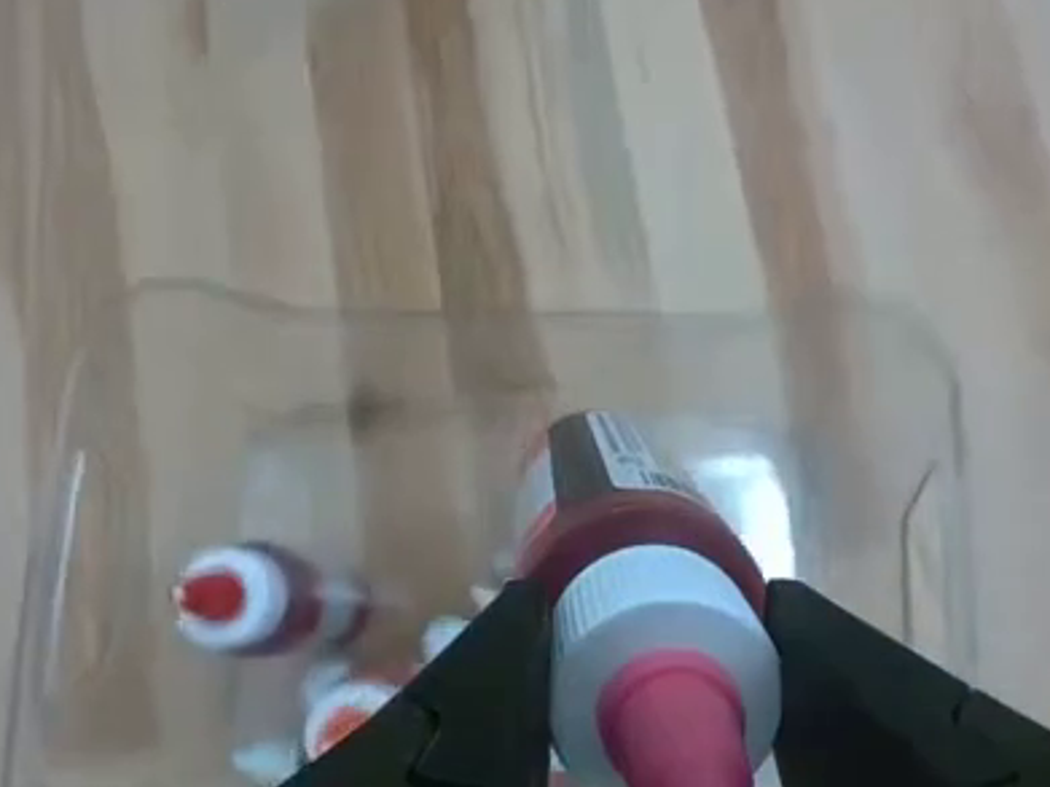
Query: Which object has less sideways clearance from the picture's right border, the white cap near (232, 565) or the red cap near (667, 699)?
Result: the red cap
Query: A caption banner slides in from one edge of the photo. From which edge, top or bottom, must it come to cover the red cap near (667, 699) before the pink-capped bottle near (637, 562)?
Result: bottom
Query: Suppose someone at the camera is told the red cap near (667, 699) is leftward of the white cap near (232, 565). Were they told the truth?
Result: no
